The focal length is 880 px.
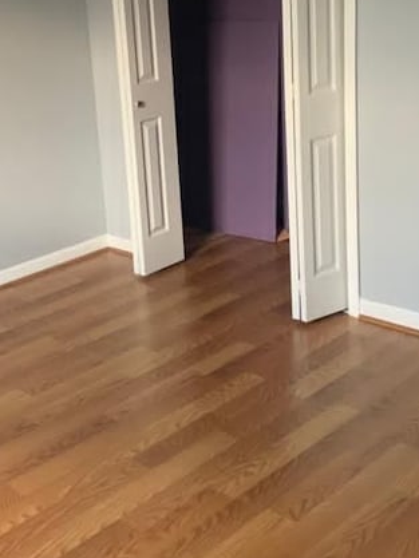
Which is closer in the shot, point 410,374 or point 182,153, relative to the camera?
point 410,374

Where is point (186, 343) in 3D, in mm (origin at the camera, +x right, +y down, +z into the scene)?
(-92, 253, 3554)

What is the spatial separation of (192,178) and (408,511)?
2864 millimetres

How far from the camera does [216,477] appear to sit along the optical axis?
2655 mm

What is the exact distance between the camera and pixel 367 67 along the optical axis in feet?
10.8

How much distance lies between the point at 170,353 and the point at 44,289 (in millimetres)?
1019

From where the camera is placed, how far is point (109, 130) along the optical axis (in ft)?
14.8

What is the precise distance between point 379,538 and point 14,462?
114 cm

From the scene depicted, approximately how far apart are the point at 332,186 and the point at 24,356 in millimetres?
1403

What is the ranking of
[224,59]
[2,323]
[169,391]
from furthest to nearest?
1. [224,59]
2. [2,323]
3. [169,391]

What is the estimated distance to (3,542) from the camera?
2421 mm

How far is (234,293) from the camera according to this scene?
4032 millimetres

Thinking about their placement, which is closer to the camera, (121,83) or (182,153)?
(121,83)

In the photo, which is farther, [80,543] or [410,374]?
[410,374]

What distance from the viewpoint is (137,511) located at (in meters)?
2.52

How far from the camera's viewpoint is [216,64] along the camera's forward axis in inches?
184

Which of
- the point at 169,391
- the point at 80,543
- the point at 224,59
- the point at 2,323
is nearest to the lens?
the point at 80,543

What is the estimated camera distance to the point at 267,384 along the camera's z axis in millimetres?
3181

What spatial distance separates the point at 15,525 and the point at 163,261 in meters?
2.07

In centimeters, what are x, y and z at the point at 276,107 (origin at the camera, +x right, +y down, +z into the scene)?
(35, -89, 450)

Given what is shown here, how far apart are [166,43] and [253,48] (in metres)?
0.59

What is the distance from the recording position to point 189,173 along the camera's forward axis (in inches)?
197

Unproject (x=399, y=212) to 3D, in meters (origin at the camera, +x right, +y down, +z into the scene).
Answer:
(0.74, -0.26, 3.42)
